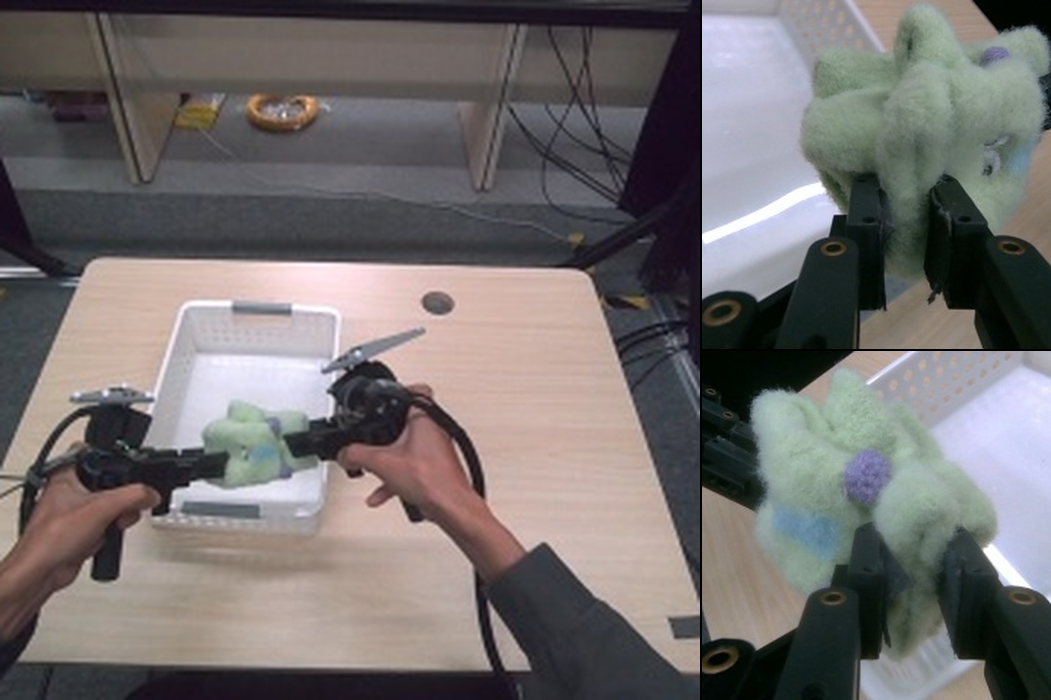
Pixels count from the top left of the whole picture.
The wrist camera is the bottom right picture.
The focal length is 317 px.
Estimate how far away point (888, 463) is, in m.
0.091
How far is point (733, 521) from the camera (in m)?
0.348
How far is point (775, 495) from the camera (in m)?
0.098
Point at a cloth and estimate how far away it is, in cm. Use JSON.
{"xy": [862, 497], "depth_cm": 8.8}
